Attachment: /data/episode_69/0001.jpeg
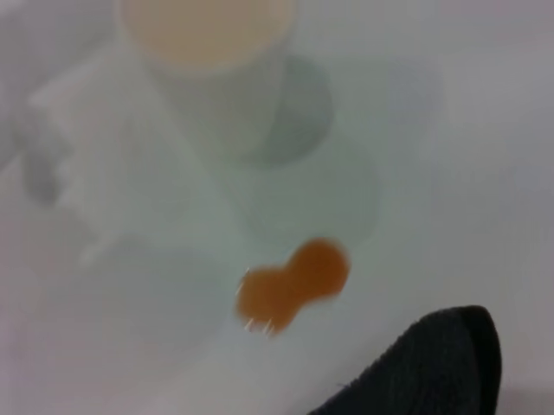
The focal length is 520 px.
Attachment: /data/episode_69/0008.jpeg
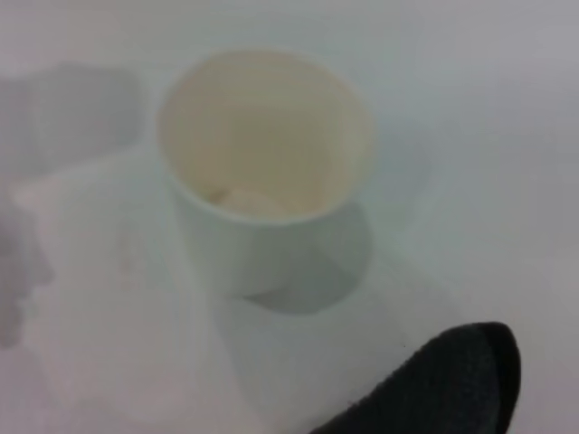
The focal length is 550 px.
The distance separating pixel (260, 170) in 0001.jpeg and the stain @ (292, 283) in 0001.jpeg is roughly 65 millimeters.
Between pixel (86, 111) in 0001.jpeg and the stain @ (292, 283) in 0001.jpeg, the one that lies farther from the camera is pixel (86, 111) in 0001.jpeg.
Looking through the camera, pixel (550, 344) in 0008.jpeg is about 264 millimeters away.
